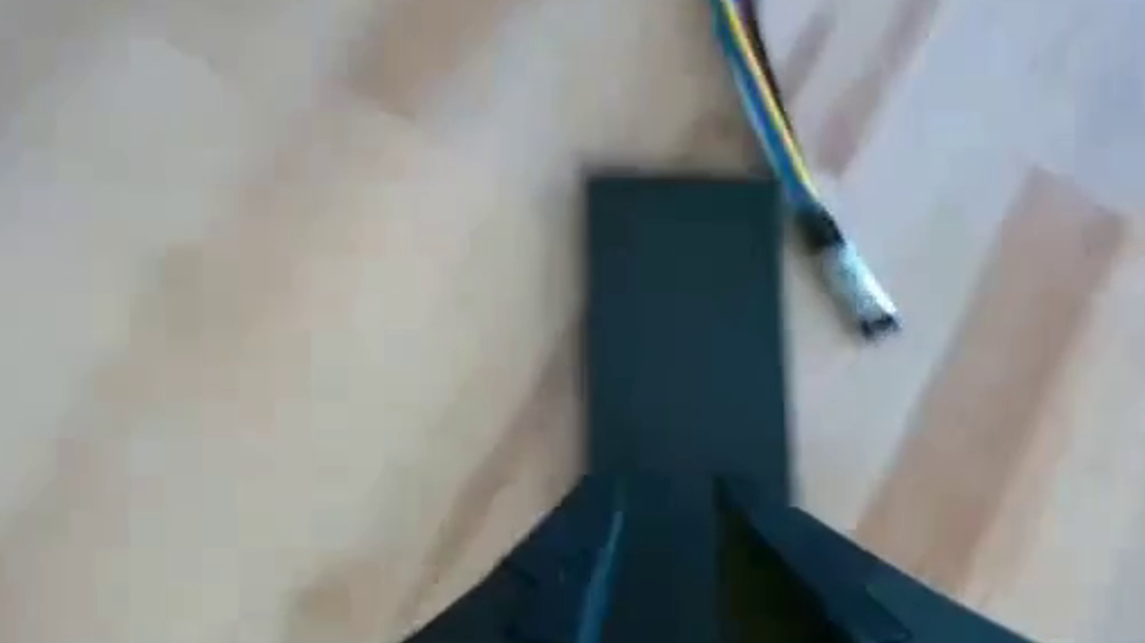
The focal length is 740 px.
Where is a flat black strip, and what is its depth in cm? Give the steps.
Pixel: (682, 307)
Edge pixels: (687, 178), (687, 466)
Span in the image = 466 - 178 = 288 px
True span: about 6.9 cm
Depth = focal length * true span / span in the image = 740 * 6.9 / 288 = 17.7 cm
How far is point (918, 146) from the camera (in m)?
0.20
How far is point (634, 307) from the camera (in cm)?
17.3
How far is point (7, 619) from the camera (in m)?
0.16
